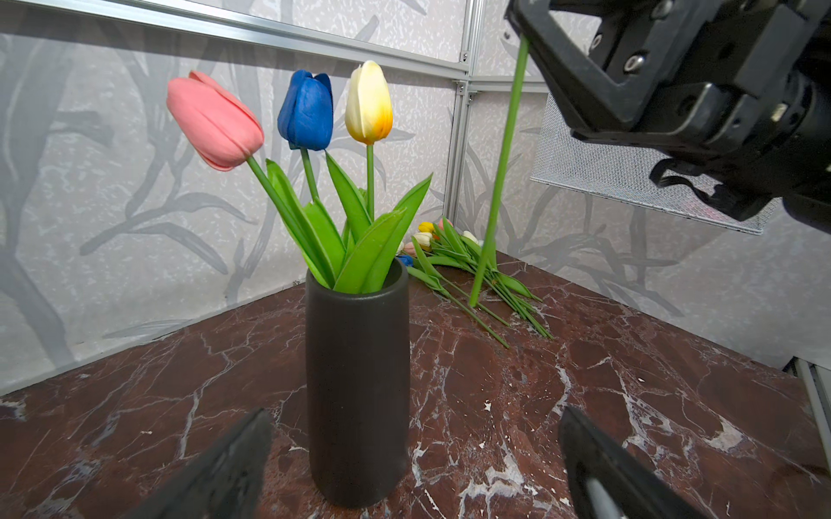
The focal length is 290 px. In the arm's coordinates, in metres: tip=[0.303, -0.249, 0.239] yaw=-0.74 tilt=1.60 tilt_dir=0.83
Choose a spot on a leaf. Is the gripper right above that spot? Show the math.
Leaf: at (376, 244)
Going straight down, the gripper lands: below the image
Offset right in the image ≈ -0.021 m
Offset up in the image ≈ 0.105 m
Image right, in the arm's axes = (cos(yaw), sin(yaw)) = (cos(-0.74), sin(-0.74)) = (0.738, -0.674)
Image up, in the arm's axes = (-sin(yaw), cos(yaw)) = (0.674, 0.738)
Move = offset right × image right + offset up × image up = -0.021 × (0.738, -0.674) + 0.105 × (0.674, 0.738) = (0.055, 0.092) m
Target = tip + move = (0.303, -0.249) + (0.055, 0.092) = (0.358, -0.157) m
Distance to move = √(0.055² + 0.092²) = 0.107 m
Lined up (within 0.02 m)? 0.107 ≥ 0.02, so no
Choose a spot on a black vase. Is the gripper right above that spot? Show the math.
Black vase: at (356, 325)
Going straight down, the gripper lands: below the image
Offset right in the image ≈ -0.033 m
Offset up in the image ≈ 0.091 m
Image right, in the arm's axes = (cos(yaw), sin(yaw)) = (cos(-0.74), sin(-0.74)) = (0.738, -0.674)
Image up, in the arm's axes = (-sin(yaw), cos(yaw)) = (0.674, 0.738)
Move = offset right × image right + offset up × image up = -0.033 × (0.738, -0.674) + 0.091 × (0.674, 0.738) = (0.037, 0.089) m
Target = tip + move = (0.303, -0.249) + (0.037, 0.089) = (0.340, -0.160) m
Distance to move = √(0.037² + 0.089²) = 0.096 m
Lined up (within 0.02 m)? 0.096 ≥ 0.02, so no
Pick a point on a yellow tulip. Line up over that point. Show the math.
Yellow tulip: at (368, 101)
Going straight down, the gripper lands: below the image
Offset right in the image ≈ -0.031 m
Offset up in the image ≈ 0.149 m
Image right, in the arm's axes = (cos(yaw), sin(yaw)) = (cos(-0.74), sin(-0.74)) = (0.738, -0.674)
Image up, in the arm's axes = (-sin(yaw), cos(yaw)) = (0.674, 0.738)
Move = offset right × image right + offset up × image up = -0.031 × (0.738, -0.674) + 0.149 × (0.674, 0.738) = (0.078, 0.131) m
Target = tip + move = (0.303, -0.249) + (0.078, 0.131) = (0.381, -0.118) m
Distance to move = √(0.078² + 0.131²) = 0.152 m
Lined up before moving (within 0.02 m)? 0.152 ≥ 0.02, so no
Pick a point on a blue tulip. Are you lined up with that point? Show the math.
Blue tulip: at (304, 120)
Going straight down, the gripper lands: below the image
Offset right in the image ≈ -0.068 m
Offset up in the image ≈ 0.130 m
Image right, in the arm's axes = (cos(yaw), sin(yaw)) = (cos(-0.74), sin(-0.74)) = (0.738, -0.674)
Image up, in the arm's axes = (-sin(yaw), cos(yaw)) = (0.674, 0.738)
Move = offset right × image right + offset up × image up = -0.068 × (0.738, -0.674) + 0.130 × (0.674, 0.738) = (0.037, 0.142) m
Target = tip + move = (0.303, -0.249) + (0.037, 0.142) = (0.340, -0.107) m
Distance to move = √(0.037² + 0.142²) = 0.147 m
Lined up (within 0.02 m)? 0.147 ≥ 0.02, so no
